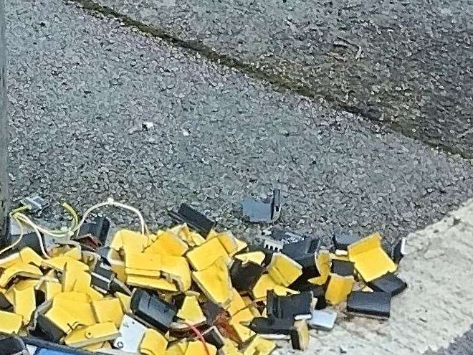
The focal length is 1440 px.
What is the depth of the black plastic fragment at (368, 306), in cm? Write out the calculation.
Edge pixels: (346, 300), (391, 307)
True span ~ 11.3 cm
Apparent span = sqrt((391 - 346)**2 + (307 - 300)**2) = 46 px
Depth = focal length * true span / apparent span = 1440 * 11.3 / 46 = 353.7 cm
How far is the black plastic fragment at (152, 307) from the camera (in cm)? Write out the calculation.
Edge pixels: (130, 298), (174, 321)
True span ~ 11.8 cm
Apparent span = sqrt((174 - 130)**2 + (321 - 298)**2) = 50 px
Depth = focal length * true span / apparent span = 1440 * 11.8 / 50 = 339.8 cm
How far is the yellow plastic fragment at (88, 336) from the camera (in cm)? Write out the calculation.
Edge pixels: (66, 345), (119, 328)
True span ~ 13.1 cm
Apparent span = sqrt((119 - 66)**2 + (345 - 328)**2) = 56 px
Depth = focal length * true span / apparent span = 1440 * 13.1 / 56 = 336.9 cm
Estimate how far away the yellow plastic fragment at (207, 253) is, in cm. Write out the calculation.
Edge pixels: (187, 260), (226, 246)
True span ~ 10.4 cm
Apparent span = sqrt((226 - 187)**2 + (260 - 246)**2) = 41 px
Depth = focal length * true span / apparent span = 1440 * 10.4 / 41 = 365.3 cm
